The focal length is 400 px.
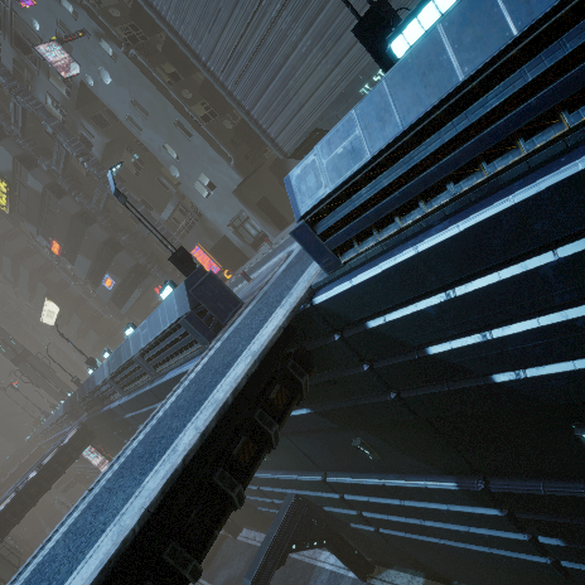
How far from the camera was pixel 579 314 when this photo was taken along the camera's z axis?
5.67 meters

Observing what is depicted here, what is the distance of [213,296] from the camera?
13.4 m

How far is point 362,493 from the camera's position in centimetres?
1318

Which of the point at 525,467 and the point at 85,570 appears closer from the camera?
the point at 85,570

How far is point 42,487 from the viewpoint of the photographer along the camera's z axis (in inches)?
1158

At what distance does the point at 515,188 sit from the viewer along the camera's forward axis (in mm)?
5213

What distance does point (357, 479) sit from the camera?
12.9 meters

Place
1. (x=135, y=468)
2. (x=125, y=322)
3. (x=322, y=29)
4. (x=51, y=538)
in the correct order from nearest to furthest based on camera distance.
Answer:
(x=135, y=468) < (x=51, y=538) < (x=322, y=29) < (x=125, y=322)

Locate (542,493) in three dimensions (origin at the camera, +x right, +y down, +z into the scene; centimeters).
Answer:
(513, 413, 859)

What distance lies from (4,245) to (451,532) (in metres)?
61.6

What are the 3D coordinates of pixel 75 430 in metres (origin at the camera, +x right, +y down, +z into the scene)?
(-17.28, 10.90, 31.37)

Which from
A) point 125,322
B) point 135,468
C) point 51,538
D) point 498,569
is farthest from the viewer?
point 125,322

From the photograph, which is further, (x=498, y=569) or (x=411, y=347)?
(x=498, y=569)

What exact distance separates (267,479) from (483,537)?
29.0ft

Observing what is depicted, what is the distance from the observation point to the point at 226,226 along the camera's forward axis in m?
27.7

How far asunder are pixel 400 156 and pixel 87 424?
33534mm

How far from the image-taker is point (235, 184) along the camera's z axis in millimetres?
24795

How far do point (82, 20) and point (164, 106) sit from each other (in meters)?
6.37

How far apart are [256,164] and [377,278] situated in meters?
20.4

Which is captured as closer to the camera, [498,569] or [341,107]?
[498,569]

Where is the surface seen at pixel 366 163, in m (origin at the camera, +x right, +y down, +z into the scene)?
(1.13, -2.01, 6.29)

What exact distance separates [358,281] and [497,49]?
12.6ft

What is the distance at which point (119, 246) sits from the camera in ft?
108
